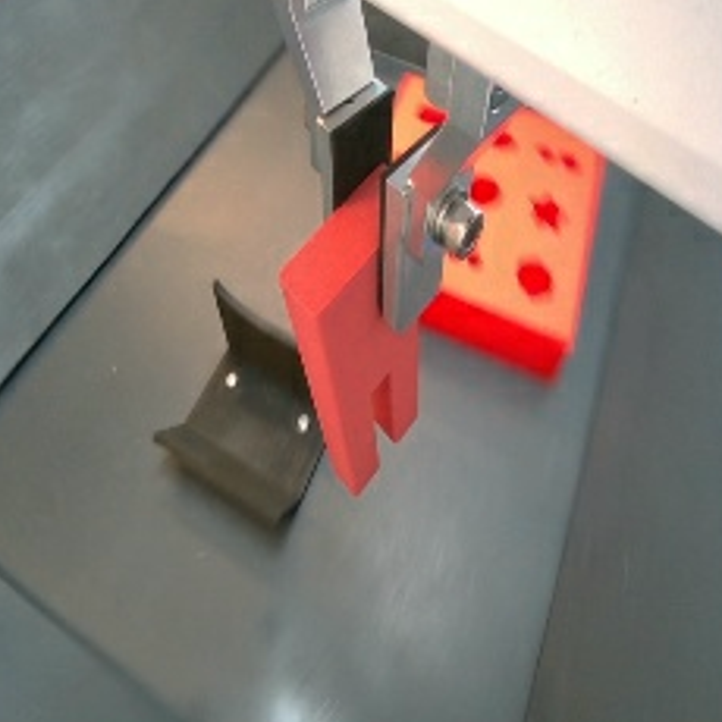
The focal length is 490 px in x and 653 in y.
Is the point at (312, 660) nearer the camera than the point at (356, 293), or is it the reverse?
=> the point at (356, 293)
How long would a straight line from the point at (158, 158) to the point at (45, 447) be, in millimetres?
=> 273mm
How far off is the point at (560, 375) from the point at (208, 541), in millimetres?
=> 340mm
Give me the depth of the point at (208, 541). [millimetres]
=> 399mm
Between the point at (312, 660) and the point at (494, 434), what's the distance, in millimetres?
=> 213mm
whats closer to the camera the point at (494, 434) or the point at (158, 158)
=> the point at (494, 434)
